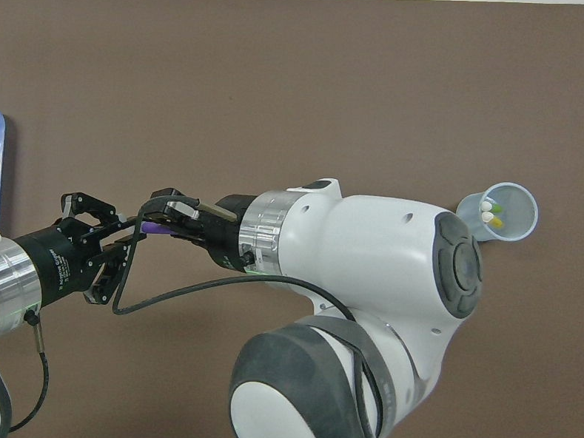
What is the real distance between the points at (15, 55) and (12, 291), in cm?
59.5
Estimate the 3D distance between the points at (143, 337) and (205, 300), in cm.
12.0
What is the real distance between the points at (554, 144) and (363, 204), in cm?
70.6
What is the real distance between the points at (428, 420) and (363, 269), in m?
0.61
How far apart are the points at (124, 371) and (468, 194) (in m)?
0.66
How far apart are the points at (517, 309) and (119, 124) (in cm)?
75.1
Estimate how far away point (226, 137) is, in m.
0.90
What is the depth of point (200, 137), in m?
0.89
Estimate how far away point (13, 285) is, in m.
0.46
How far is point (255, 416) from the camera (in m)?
0.33
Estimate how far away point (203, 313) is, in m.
0.85
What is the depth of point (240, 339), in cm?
84.9
